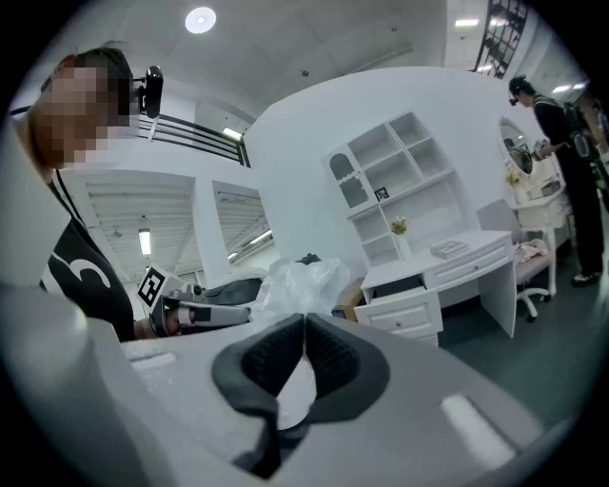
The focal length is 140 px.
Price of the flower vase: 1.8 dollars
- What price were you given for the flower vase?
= The flower vase is priced at 1.8 dollars.
- how far away is the drawer at (399, 288) from the camera in this shot
I need it in metres.
= 1.0
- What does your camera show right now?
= A dark gripper is in the foreground of a bright indoor space, with a crumpled clear plastic bag beyond it and a white desk with shelves and an open drawer against a white wall.
- Work out how far the spot at pixel (267, 131) is from the camera's viewpoint. I need it in metres.
= 2.1
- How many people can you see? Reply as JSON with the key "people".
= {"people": 2}
